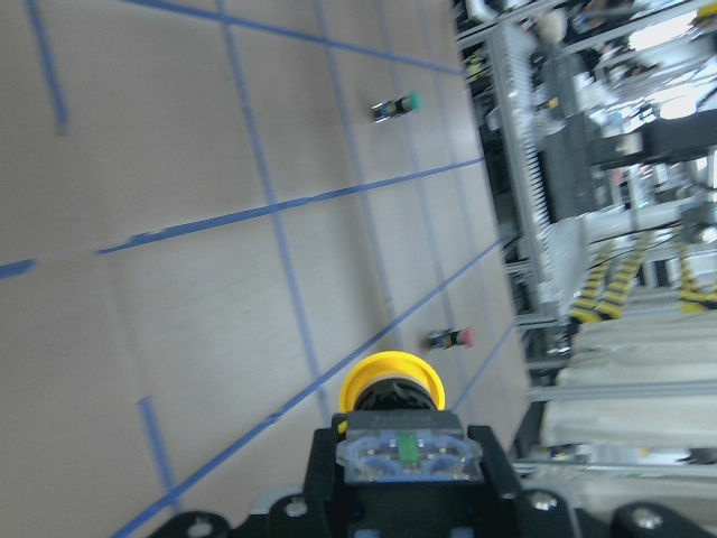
farther from camera (the spot at pixel column 372, row 62 vs the spot at pixel column 61, row 219)	the spot at pixel column 372, row 62
the spot at pixel column 277, row 181 z-depth	691 millimetres
viewer distance to the spot at pixel column 123, row 480	450 millimetres
